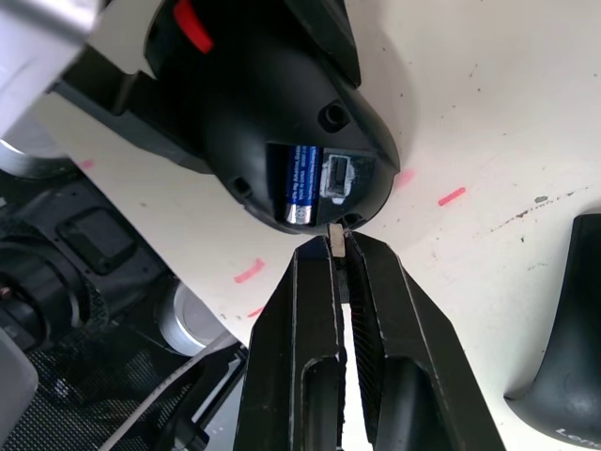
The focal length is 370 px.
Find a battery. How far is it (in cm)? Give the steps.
Position in the image: (303, 163)
Opposite edges: (286, 184), (317, 186)
Span in the image = sqrt((317 - 286)^2 + (186 - 184)^2) = 31 px
Physical span: about 1.1 cm
Distance = focal length * physical span / span in the image = 370 * 1.1 / 31 = 13.1 cm
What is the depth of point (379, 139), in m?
0.130
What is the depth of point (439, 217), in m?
0.160
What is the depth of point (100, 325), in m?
0.332
